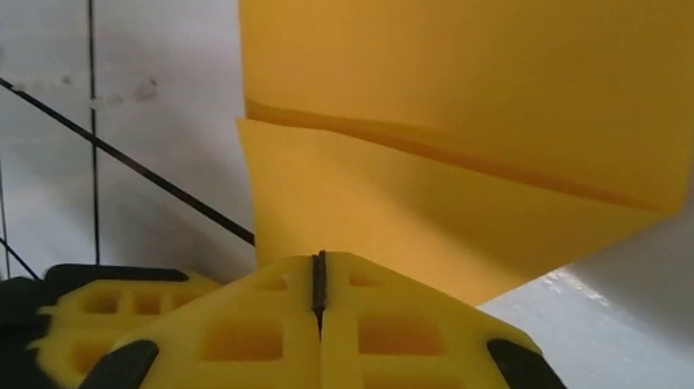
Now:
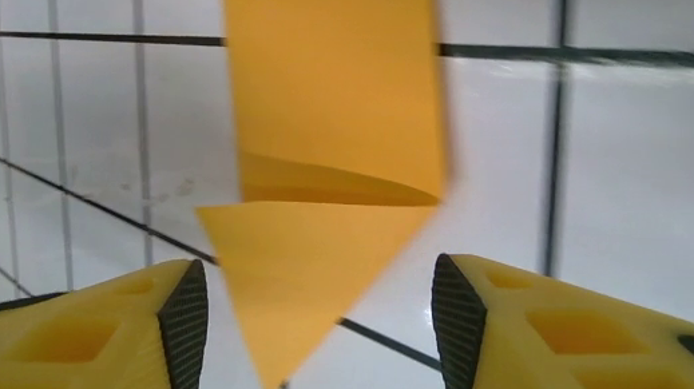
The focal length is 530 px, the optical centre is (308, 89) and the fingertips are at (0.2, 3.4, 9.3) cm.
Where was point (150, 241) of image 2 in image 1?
[95, 154]
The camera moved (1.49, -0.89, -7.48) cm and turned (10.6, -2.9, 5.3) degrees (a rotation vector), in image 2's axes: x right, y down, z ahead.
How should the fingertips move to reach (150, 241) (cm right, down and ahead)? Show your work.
In image 1: (95, 154)
Lens distortion: small
Corrected for the turn = (95, 154) rotated by (-10.6, 2.9, -5.3) degrees = (129, 274)
Shift in y = 274 - 241 = 33 px
Pixels from centre = 274 - 89 = 185 px
Depth = (focal length * move down - pixels from centre * move ahead) / shift = (530 * (-0.89) - 185 * (-7.48)) / 33 = (-471.7 - (-1383.8)) / 33 = 912.1 / 33 = 27.6 cm
Right of the camera = (x - centre x) * depth / focal length = (150 - 308) * 27.6 / 530 = -8.2 cm
Down from the camera = (y - centre y) * depth / focal length = (241 - 89) * 27.6 / 530 = 7.9 cm
Offset = (right, down, depth) - fingertips = (-8.2, 7.9, 27.6) - (0.2, 3.4, 9.3) = (-8.4, 4.5, 18.3) cm
Would closing now pinch that exact spot? no
